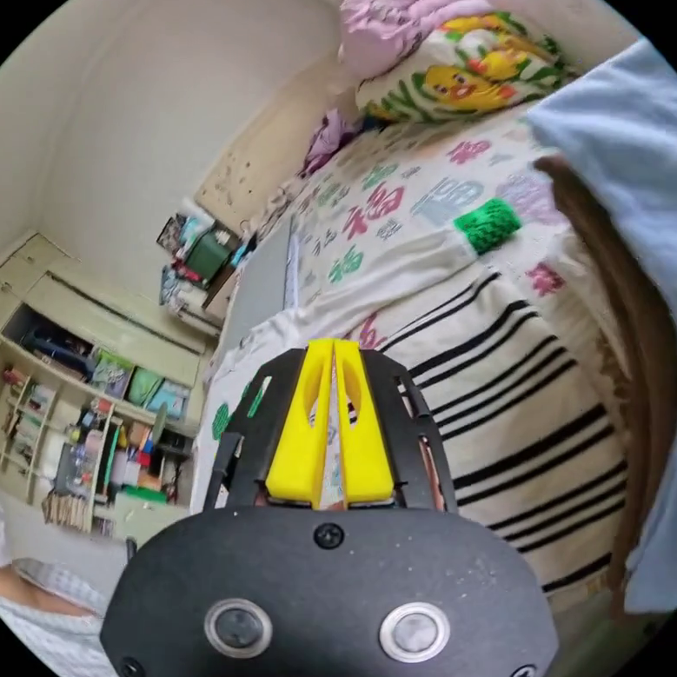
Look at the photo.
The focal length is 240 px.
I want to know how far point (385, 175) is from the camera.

29.7 in

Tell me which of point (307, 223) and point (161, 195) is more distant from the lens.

Point (161, 195)

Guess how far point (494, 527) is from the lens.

7.0 in

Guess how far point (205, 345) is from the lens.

111.3 in

